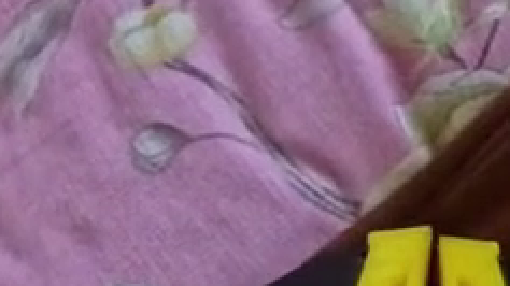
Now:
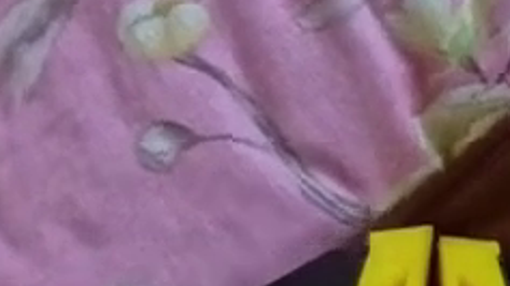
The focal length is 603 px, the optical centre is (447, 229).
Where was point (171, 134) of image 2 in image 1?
[162, 136]
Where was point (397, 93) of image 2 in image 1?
[378, 84]
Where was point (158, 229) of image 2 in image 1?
[152, 227]
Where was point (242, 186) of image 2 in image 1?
[232, 182]
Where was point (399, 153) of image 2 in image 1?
[382, 142]
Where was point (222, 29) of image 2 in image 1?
[209, 34]
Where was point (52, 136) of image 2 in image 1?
[49, 146]
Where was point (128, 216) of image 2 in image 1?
[123, 217]
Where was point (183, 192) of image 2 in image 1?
[176, 192]
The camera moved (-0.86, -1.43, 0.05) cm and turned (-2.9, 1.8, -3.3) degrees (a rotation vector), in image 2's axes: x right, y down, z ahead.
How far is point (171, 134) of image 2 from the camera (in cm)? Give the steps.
Match in image 1: (162, 136)
Lens distortion: too large to triangulate
Depth by eye ≈ 17.0 cm
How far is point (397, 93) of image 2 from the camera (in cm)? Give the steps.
Match in image 1: (378, 84)
Lens distortion: small
With the camera's turn undone = (378, 84) rotated by (2.9, -1.8, 3.3) degrees = (367, 46)
Disparity in y = 46 - 93 = -47 px
Pixels from centre = 46 - 229 = -183 px
Depth = (focal length · move down - pixels from centre · move ahead) / disparity = (603 · (-1.43) - (-183) · 0.05) / (-47) = (-862.29 - (-9.15)) / (-47) = -853.14 / (-47) = 18.2 cm
